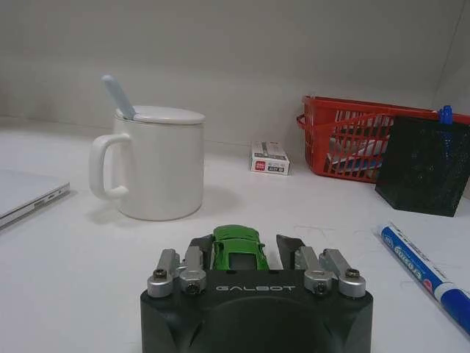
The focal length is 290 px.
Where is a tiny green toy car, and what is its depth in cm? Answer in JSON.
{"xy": [238, 248], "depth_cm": 19.4}
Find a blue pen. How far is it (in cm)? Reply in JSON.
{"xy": [423, 273], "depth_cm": 20.5}
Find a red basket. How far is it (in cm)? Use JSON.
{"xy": [346, 140], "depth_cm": 42.1}
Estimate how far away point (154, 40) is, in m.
0.574
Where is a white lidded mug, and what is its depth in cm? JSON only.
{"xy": [156, 162], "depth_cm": 24.7}
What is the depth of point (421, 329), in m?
0.169
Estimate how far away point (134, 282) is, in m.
0.184
